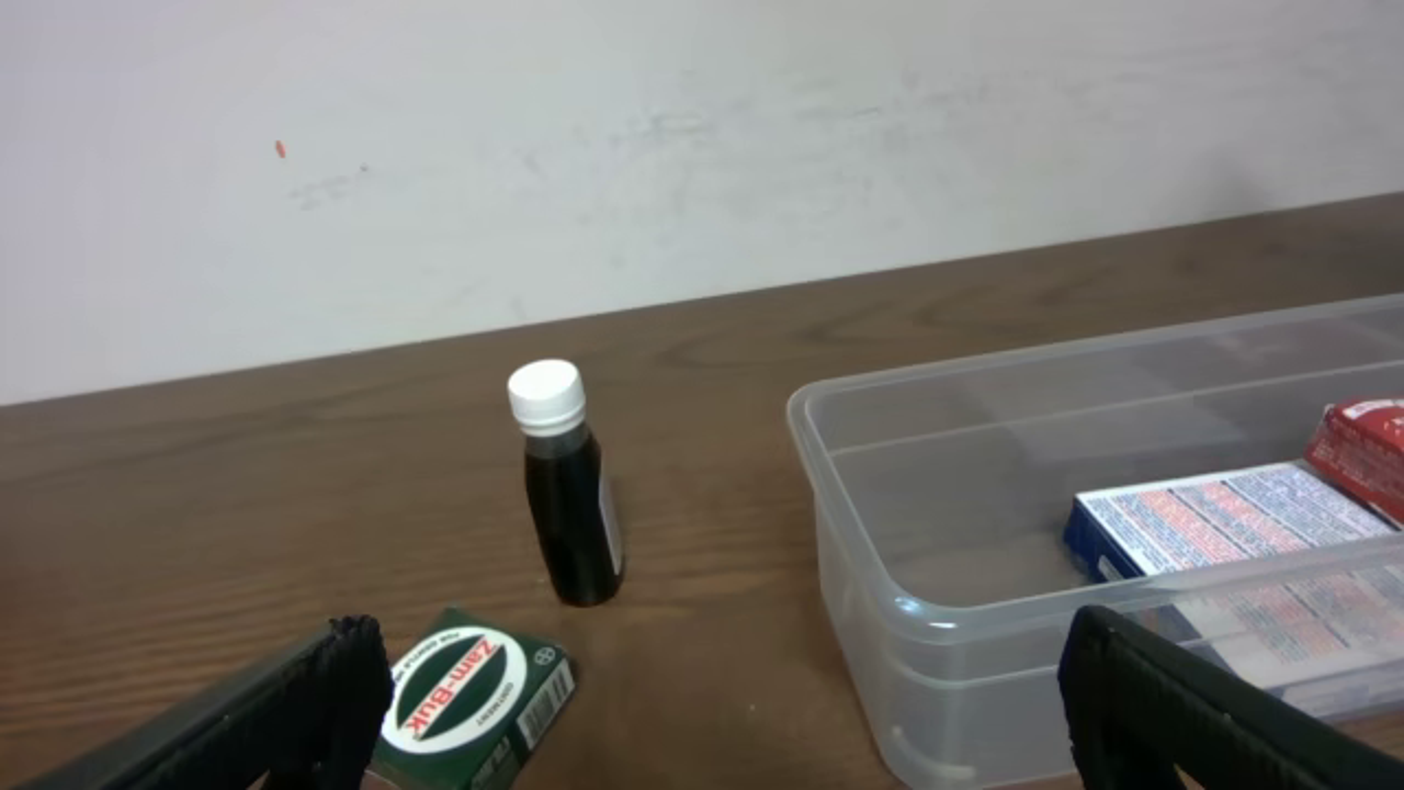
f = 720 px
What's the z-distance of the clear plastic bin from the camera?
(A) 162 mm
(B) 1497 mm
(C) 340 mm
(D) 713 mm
(C) 340 mm

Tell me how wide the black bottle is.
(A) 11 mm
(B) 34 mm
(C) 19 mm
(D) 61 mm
(B) 34 mm

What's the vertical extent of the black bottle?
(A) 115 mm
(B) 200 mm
(A) 115 mm

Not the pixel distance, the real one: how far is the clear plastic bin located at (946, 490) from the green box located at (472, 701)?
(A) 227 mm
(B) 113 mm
(A) 227 mm

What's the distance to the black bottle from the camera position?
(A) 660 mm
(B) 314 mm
(B) 314 mm

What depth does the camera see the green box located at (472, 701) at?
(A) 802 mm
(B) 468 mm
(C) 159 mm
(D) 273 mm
(D) 273 mm

